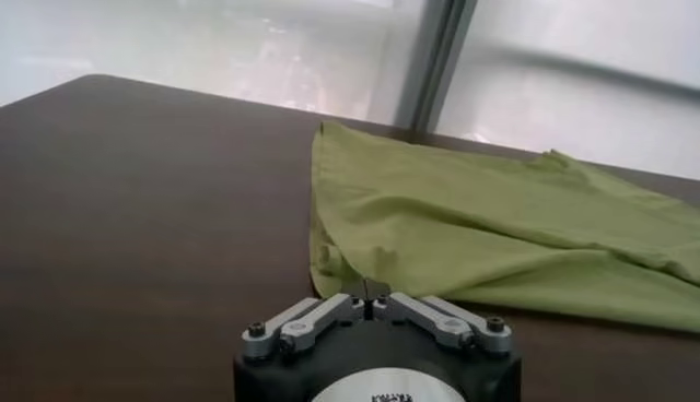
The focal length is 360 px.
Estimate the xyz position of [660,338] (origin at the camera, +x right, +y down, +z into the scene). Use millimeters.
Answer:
(246, 108, 284)

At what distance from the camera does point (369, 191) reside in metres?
0.380

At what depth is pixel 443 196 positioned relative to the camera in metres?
0.408

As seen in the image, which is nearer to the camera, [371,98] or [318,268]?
[318,268]

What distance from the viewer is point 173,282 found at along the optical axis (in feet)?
0.784

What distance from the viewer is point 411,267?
0.296m

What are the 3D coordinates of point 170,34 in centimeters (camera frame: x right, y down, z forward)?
(-32.8, -30.4, 64.5)

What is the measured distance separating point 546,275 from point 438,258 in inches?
3.82

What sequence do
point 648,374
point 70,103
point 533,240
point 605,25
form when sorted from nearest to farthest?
point 648,374, point 533,240, point 70,103, point 605,25

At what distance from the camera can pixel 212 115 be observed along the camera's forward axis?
47.7cm

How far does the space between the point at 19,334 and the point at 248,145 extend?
275mm

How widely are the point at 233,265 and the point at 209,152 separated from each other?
0.587 ft

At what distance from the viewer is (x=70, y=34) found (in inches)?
24.74

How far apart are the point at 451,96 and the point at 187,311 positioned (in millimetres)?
702

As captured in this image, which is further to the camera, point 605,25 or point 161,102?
point 605,25

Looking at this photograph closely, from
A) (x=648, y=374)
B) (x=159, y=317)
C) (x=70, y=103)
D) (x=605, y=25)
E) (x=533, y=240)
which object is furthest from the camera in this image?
(x=605, y=25)

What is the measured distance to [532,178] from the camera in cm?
50.6

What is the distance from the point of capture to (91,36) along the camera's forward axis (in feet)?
2.079

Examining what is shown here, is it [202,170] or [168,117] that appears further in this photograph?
[168,117]

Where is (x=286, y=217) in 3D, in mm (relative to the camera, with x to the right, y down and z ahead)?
(-59, 14, 322)

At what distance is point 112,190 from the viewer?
1.003 feet

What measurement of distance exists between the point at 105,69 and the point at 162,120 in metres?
0.355

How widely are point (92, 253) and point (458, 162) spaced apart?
42.3 cm
